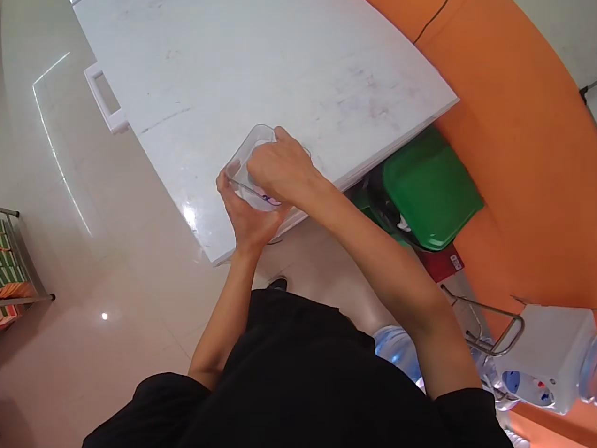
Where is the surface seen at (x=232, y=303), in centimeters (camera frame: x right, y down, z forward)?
(-10.3, 12.8, 44.4)

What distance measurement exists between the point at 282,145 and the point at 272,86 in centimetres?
32.4

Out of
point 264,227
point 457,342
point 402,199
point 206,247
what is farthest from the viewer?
point 402,199

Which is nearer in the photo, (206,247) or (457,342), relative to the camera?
(457,342)

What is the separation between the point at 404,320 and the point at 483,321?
154.9 cm

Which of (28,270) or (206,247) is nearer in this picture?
(206,247)

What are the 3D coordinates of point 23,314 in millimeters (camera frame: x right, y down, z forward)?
(-1602, 561, 1070)

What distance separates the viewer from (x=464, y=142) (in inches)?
36.84

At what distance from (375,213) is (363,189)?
0.112 meters

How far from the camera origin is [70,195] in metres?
1.298

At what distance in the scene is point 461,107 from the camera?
2.667 ft

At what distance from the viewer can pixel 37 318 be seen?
113.8cm

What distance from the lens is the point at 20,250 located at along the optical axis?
1.136 m

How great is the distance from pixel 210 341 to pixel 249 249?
164 millimetres

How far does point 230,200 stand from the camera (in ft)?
1.410

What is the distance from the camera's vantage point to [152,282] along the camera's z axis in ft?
4.324

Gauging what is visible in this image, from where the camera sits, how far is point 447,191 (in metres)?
1.040

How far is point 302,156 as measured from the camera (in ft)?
1.248

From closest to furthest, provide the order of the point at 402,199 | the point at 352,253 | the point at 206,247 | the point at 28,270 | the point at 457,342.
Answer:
the point at 457,342 < the point at 352,253 < the point at 206,247 < the point at 402,199 < the point at 28,270

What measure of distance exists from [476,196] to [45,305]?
2.335 meters

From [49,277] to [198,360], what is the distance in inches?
60.78

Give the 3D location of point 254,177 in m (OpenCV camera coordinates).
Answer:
(-0.060, -0.064, 0.389)
